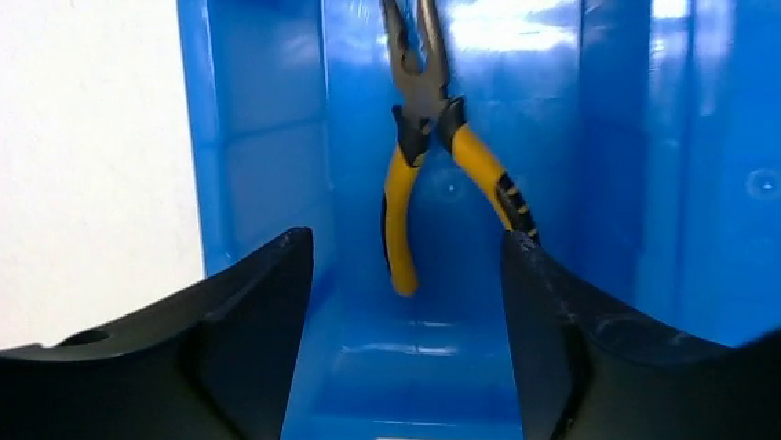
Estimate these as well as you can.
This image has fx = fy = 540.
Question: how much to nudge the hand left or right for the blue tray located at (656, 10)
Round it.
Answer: Right 7 centimeters

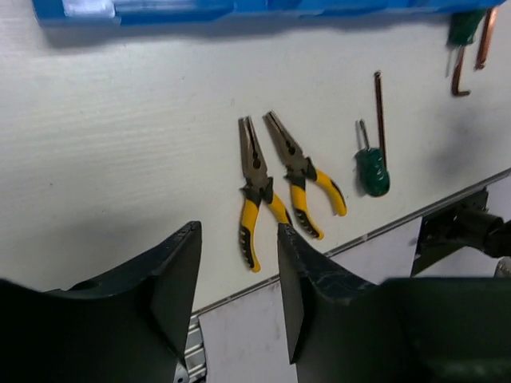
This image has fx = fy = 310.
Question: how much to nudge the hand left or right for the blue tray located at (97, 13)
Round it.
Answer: Left 8 centimeters

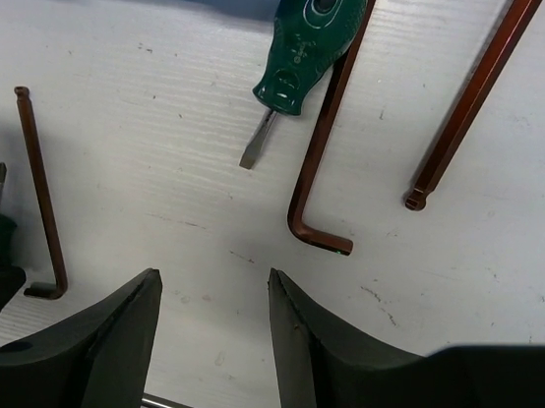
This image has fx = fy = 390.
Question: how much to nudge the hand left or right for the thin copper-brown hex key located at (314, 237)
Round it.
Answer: Right 5 centimeters

